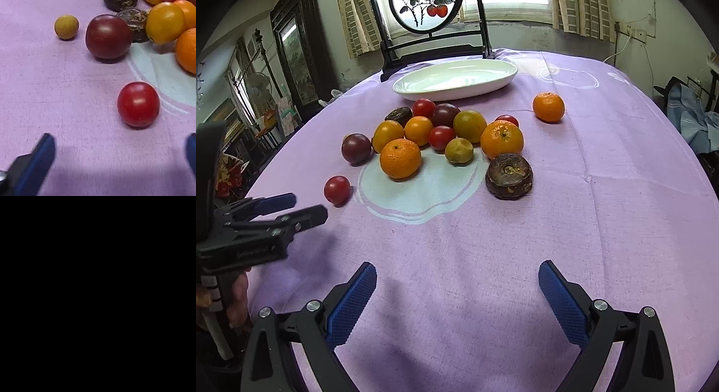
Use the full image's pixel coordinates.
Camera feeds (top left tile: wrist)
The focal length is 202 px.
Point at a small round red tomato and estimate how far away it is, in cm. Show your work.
Location: (138, 104)
Edge pixels: (136, 81), (141, 128)
Size in pixels = √((141 - 136)² + (128 - 81)²) = 47 px
Physical size ≈ 3.3 cm
Distance from the camera = focal length × physical size / size in pixels = 202 × 3.3 / 47 = 14.2 cm
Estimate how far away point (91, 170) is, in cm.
12.8
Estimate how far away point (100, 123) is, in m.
0.150
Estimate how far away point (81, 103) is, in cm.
15.9
